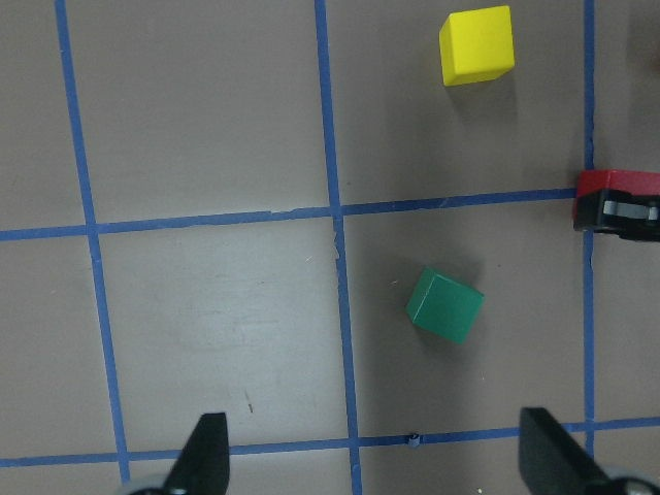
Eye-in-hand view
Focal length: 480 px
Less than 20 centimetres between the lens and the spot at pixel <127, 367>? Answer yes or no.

no

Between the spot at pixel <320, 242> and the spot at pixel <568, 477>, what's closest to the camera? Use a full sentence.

Of the spot at pixel <320, 242> and the spot at pixel <568, 477>, the camera is closer to the spot at pixel <568, 477>.

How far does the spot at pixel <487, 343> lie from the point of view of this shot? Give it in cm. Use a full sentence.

The spot at pixel <487, 343> sits 48.2 centimetres from the camera.

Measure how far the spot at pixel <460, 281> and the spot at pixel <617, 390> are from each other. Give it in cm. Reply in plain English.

Straight-line distance, the spot at pixel <460, 281> to the spot at pixel <617, 390>: 20.0 centimetres.

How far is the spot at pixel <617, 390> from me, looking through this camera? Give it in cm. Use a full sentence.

Along the camera's viewing axis, the spot at pixel <617, 390> is 48.9 centimetres out.

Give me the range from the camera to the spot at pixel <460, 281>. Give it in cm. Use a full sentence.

The spot at pixel <460, 281> sits 47.1 centimetres from the camera.

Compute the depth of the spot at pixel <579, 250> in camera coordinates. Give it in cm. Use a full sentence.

In this image, the depth of the spot at pixel <579, 250> is roughly 46.4 centimetres.

